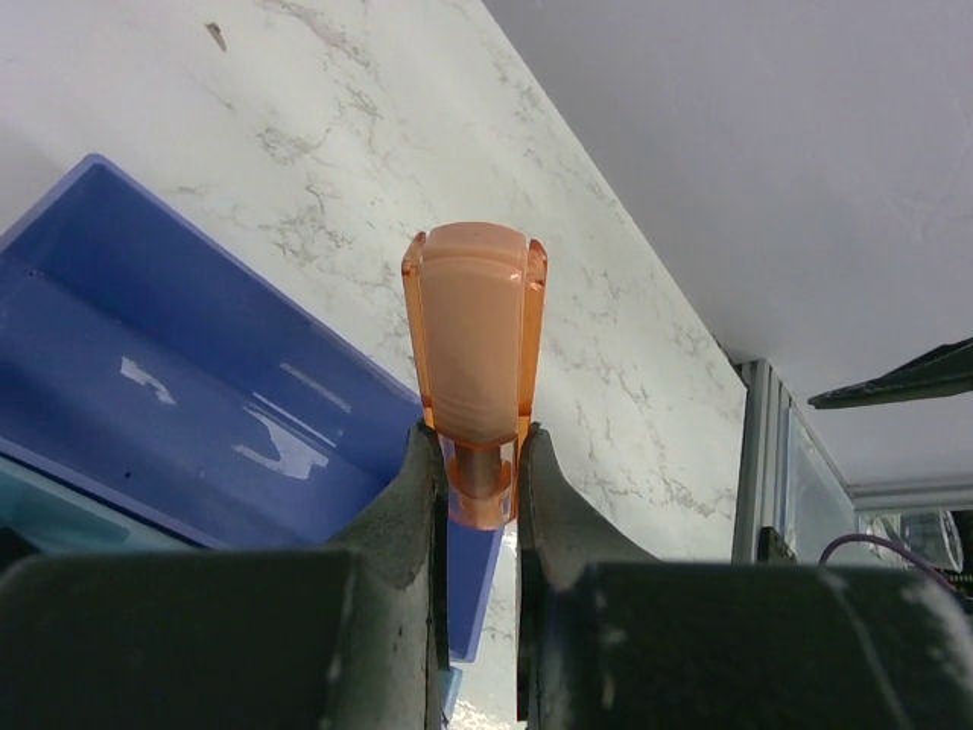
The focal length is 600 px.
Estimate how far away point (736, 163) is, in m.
0.54
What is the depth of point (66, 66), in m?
0.22
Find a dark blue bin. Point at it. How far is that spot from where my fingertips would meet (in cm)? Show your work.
Where the fingertips would meet: pixel (488, 442), depth: about 14.9 cm
Dark blue bin: pixel (171, 387), depth: about 21.4 cm
Forward = object depth - fingertip depth = 21.4 - 14.9 = 6.5 cm
Right of the fingertips: about -11.6 cm
Down from the fingertips: about -1.1 cm
Total distance = sqrt(forward^2 + right^2 + down^2) = sqrt(6.5^2 + (-11.6)^2 + (-1.1)^2) = 13.3 cm
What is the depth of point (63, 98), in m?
0.21
